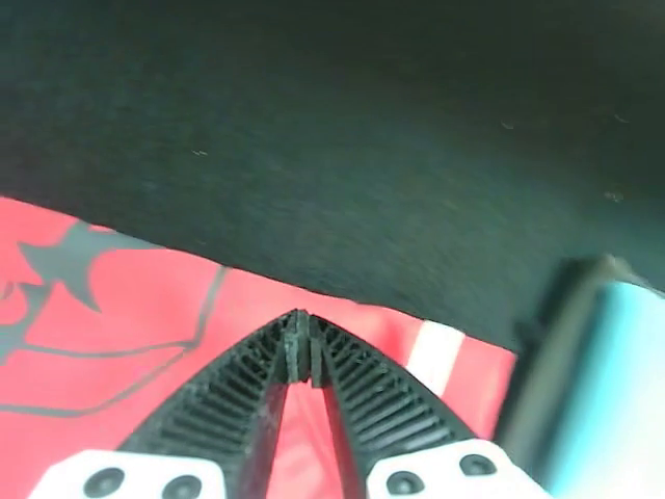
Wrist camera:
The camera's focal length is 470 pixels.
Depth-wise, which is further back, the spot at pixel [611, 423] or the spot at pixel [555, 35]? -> The spot at pixel [555, 35]
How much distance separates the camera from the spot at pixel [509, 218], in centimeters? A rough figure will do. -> 19 centimetres
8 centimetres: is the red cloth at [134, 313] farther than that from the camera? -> Yes
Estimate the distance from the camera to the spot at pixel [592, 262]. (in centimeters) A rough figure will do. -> 19 centimetres
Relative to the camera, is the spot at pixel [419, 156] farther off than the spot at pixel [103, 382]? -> Yes
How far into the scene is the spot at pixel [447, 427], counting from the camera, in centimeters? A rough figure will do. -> 9 centimetres
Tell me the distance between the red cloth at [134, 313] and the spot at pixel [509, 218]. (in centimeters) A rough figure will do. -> 15 centimetres
